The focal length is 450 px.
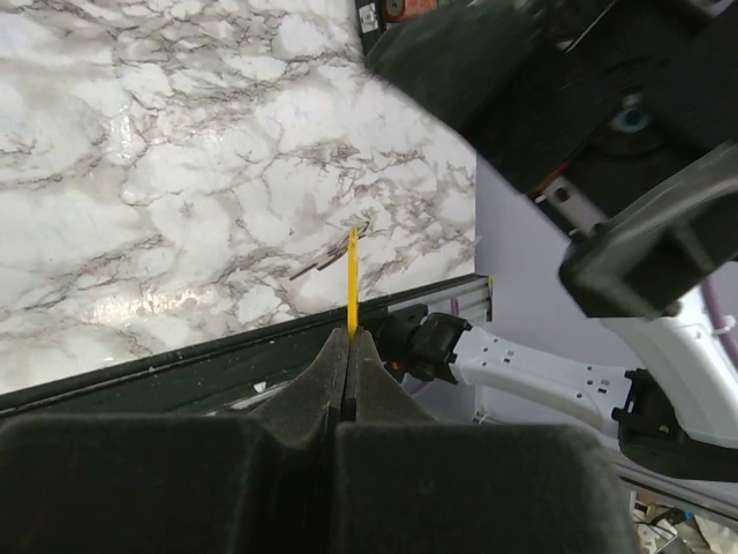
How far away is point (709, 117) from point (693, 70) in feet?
0.055

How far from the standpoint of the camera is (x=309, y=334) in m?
0.588

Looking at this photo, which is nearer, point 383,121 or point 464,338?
point 464,338

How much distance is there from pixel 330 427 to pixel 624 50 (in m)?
0.179

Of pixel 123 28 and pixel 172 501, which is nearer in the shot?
pixel 172 501

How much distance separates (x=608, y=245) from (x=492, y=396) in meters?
0.857

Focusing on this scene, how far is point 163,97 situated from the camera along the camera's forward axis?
1.386 feet

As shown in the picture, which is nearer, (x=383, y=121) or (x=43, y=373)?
(x=43, y=373)

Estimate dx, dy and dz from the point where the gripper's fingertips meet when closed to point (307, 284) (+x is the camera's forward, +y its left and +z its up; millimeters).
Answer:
(425, 76, 16)

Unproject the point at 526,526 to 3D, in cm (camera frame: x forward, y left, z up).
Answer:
(2.9, -1.0, -1.6)

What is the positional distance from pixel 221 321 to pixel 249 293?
4.4 cm

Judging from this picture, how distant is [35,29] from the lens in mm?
350

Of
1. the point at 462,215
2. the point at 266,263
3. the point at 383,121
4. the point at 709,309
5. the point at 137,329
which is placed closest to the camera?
the point at 709,309

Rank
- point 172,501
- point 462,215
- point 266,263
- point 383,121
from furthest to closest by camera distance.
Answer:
point 462,215, point 383,121, point 266,263, point 172,501

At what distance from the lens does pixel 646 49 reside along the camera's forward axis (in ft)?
0.545

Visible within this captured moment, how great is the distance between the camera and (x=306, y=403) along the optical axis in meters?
0.087

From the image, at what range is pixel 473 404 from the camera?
2.982ft

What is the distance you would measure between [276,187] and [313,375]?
1.483 feet

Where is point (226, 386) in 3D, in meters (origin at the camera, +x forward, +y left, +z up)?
(0.510, 0.165, -0.117)

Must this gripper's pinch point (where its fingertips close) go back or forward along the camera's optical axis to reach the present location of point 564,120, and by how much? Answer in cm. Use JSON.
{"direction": "forward", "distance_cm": 2.0}

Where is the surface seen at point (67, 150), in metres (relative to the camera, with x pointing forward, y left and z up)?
(0.374, 0.255, 0.110)

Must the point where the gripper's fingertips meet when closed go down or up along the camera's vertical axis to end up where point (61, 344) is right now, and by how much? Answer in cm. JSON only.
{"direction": "down", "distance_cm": 3.5}

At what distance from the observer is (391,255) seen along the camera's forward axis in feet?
2.242

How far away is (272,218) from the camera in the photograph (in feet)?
1.726

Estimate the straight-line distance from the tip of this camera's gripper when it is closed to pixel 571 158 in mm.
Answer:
108

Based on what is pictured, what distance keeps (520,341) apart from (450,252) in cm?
24.1

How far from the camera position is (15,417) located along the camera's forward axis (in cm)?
37.1
